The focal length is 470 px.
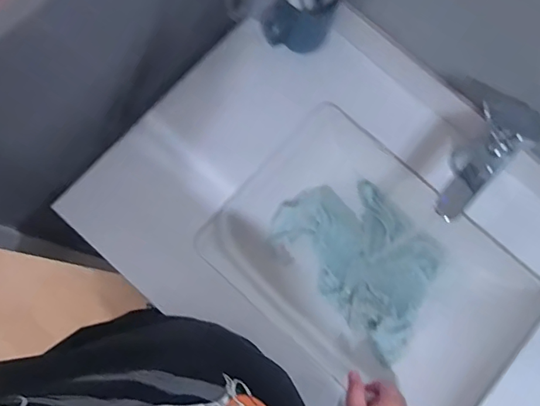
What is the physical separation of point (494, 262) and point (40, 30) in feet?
2.261

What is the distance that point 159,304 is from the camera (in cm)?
63.5

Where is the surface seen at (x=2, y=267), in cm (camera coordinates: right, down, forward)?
(-69.1, 16.6, 120.5)

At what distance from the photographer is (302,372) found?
62.3 centimetres

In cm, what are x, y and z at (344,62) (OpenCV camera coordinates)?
(11.2, -21.1, 70.0)

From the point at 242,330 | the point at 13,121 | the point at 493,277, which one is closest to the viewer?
the point at 13,121

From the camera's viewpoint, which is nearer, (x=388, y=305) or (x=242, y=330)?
(x=242, y=330)

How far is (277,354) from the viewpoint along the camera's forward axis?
24.78 inches

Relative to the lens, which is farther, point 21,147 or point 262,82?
point 262,82

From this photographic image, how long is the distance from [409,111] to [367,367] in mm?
389

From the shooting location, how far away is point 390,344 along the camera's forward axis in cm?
71.4

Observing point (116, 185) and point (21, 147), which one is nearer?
point (21, 147)

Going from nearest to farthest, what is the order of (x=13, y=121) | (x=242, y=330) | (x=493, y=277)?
(x=13, y=121), (x=242, y=330), (x=493, y=277)

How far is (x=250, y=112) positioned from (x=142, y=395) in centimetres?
46.8

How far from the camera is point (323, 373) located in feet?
2.077

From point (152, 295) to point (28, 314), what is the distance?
27.39 inches

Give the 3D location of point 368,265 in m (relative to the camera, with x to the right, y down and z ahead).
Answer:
(0.164, 0.104, 0.775)

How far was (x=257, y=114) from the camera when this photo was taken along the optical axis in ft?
2.291

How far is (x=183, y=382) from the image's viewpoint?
13.86 inches

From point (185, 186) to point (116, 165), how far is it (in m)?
0.103

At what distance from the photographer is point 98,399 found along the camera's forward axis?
0.962ft

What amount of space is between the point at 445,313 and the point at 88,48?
25.00 inches

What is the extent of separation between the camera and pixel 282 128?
70.0cm
